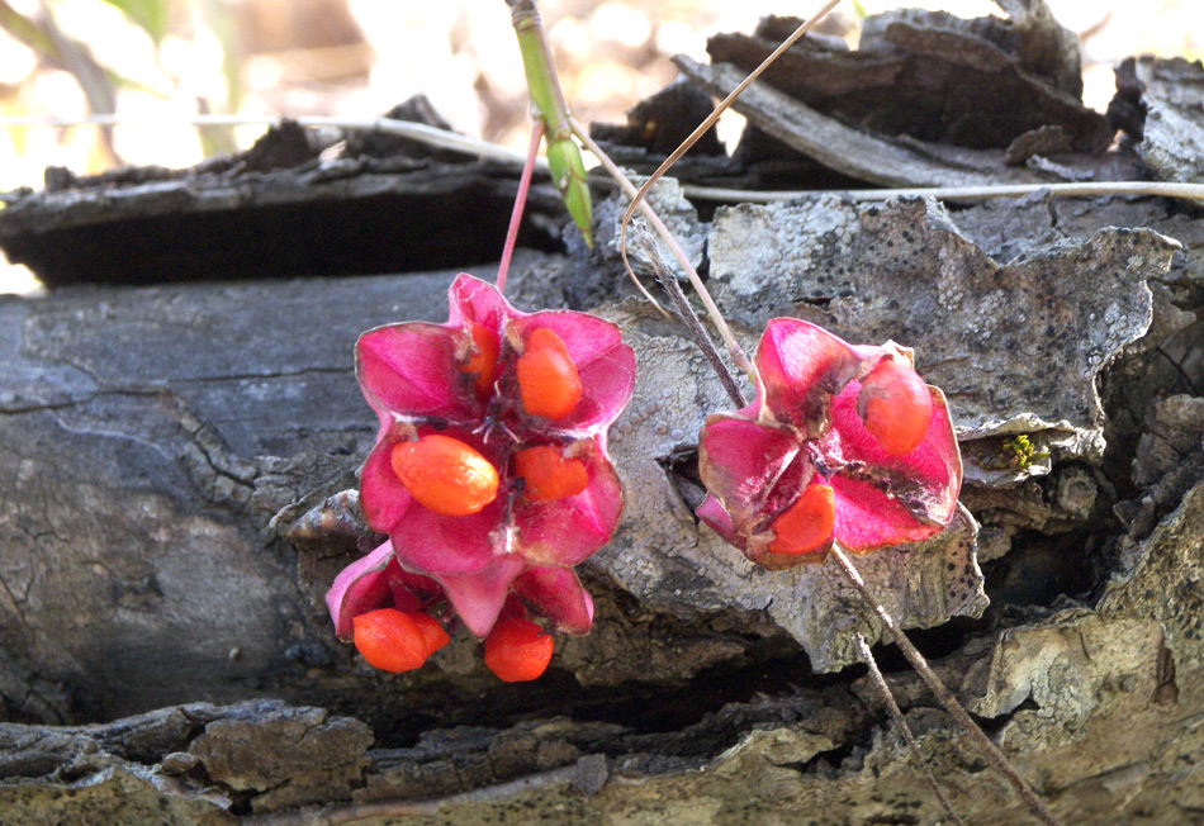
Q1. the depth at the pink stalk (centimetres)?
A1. 8.6 centimetres

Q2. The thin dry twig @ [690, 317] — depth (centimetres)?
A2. 8.0 centimetres

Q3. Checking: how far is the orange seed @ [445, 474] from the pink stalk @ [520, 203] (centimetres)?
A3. 2.0 centimetres

